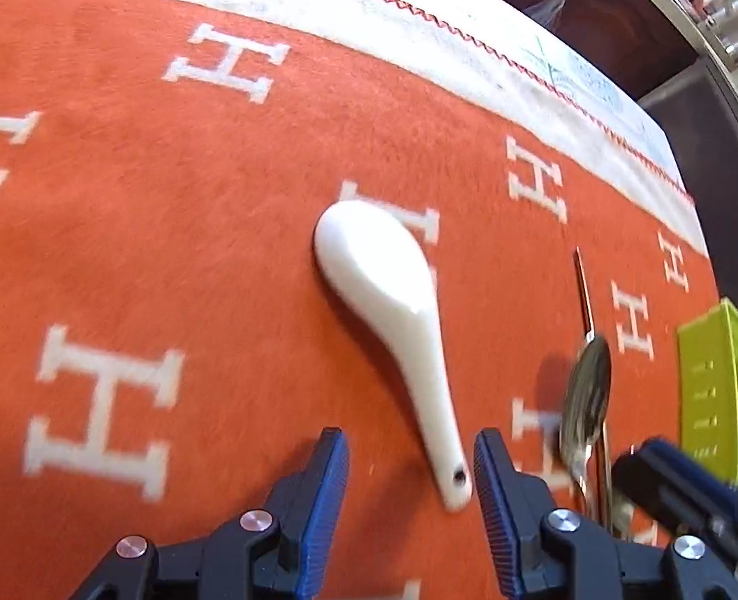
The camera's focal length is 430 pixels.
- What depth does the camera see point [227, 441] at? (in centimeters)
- 12.1 cm.
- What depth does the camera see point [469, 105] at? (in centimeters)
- 22.4 cm.
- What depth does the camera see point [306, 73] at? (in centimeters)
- 17.9 cm.
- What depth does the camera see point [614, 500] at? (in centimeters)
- 17.5 cm.
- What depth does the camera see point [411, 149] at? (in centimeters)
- 19.1 cm.
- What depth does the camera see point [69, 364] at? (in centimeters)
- 10.6 cm.
